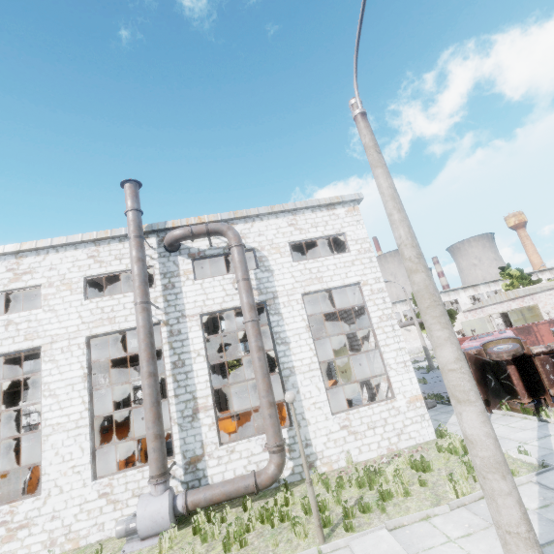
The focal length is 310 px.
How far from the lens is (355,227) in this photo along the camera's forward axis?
15.2m

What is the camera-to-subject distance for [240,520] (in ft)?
32.3

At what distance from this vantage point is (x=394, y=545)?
6934 mm

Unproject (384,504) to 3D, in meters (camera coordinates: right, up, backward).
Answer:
(2.98, -6.25, -8.80)

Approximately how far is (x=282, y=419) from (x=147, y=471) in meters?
5.98

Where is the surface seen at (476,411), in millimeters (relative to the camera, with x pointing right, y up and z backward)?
(2882, -1935, -4567)

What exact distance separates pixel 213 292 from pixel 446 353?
33.7 ft

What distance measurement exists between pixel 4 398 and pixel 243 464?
26.6 metres

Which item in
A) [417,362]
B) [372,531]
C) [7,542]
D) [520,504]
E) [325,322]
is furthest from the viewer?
[417,362]

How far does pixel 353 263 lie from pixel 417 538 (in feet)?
32.5

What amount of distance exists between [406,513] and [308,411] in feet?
16.3

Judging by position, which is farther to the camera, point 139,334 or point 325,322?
point 325,322

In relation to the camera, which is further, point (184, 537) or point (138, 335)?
point (138, 335)

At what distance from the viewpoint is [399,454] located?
12.1 metres

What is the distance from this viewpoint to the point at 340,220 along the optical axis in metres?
15.2

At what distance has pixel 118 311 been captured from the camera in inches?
508

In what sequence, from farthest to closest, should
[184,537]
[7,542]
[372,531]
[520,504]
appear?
1. [7,542]
2. [184,537]
3. [372,531]
4. [520,504]

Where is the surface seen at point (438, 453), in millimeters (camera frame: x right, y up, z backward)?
(5742, -6276, -11292)

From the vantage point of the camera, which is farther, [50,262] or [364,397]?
[364,397]

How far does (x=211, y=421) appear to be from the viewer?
12138 millimetres

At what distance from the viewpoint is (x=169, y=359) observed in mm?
12598

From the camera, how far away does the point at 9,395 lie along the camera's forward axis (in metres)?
27.2

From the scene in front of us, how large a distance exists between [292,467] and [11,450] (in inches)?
928
